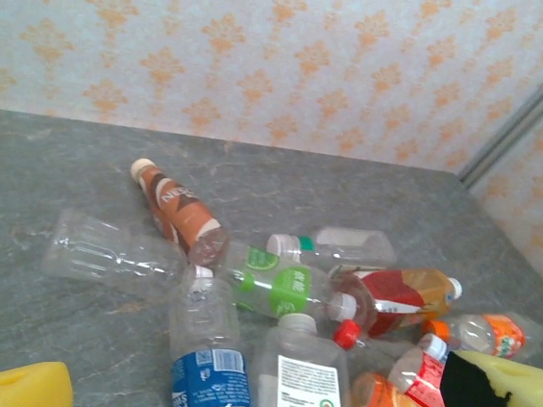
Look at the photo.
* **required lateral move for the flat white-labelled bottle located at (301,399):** right
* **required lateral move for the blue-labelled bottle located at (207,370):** left
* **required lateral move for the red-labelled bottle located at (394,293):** right
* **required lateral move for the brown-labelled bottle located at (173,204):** left
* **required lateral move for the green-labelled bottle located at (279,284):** right
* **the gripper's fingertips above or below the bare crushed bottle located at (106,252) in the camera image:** below
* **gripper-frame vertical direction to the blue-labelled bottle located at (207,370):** down
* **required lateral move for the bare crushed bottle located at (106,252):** left
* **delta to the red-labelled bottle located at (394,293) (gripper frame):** 15.7 cm right, 17.6 cm down and 28.5 cm forward
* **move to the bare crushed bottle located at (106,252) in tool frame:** 13.3 cm left, 9.1 cm down and 22.4 cm forward
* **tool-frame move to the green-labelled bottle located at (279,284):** 2.5 cm right, 14.8 cm down and 26.1 cm forward
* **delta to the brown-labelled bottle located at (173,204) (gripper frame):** 9.1 cm left, 8.3 cm down and 31.9 cm forward
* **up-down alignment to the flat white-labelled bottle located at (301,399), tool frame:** 19.6 cm down
